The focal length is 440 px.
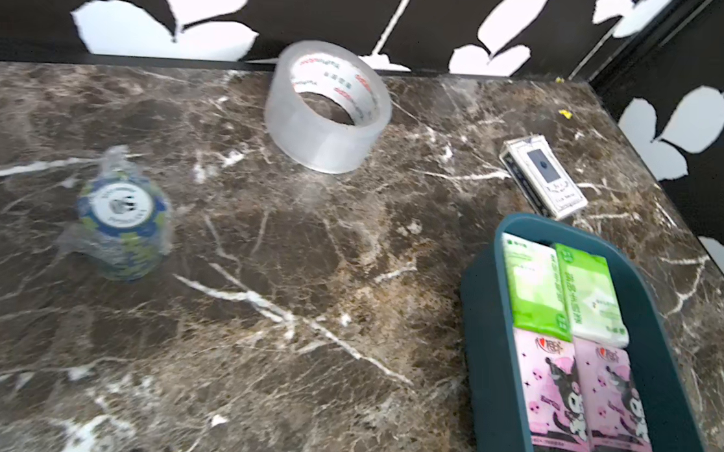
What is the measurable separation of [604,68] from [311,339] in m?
0.698

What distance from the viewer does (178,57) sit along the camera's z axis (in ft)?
1.289

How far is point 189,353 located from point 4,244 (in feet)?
0.372

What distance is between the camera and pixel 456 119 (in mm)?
487

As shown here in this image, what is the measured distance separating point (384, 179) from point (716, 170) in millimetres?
563

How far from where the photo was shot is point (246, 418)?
253mm

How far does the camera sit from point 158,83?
34.3 centimetres

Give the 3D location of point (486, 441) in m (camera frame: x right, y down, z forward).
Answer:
(0.082, 0.132, 0.283)

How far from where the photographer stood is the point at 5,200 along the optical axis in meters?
0.259

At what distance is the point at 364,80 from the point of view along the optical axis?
38.7cm

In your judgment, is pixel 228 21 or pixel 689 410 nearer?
pixel 689 410

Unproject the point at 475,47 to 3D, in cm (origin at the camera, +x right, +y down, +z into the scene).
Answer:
(14.5, -21.2, 54.8)

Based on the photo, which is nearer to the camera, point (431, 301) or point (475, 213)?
point (431, 301)

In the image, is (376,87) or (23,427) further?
(376,87)

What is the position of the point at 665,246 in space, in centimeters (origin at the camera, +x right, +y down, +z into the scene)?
(38.9, 2.4, 54.4)

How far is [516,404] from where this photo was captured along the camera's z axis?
25.8 cm

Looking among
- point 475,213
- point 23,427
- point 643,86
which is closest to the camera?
point 23,427

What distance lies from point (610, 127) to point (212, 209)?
1.973ft

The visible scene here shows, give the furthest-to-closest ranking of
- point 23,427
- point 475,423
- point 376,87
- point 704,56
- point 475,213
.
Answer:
point 704,56
point 475,213
point 376,87
point 475,423
point 23,427

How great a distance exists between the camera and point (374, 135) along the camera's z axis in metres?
0.353

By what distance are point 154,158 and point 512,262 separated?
0.265 m

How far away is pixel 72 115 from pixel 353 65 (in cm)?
21.4

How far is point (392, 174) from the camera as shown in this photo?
402mm
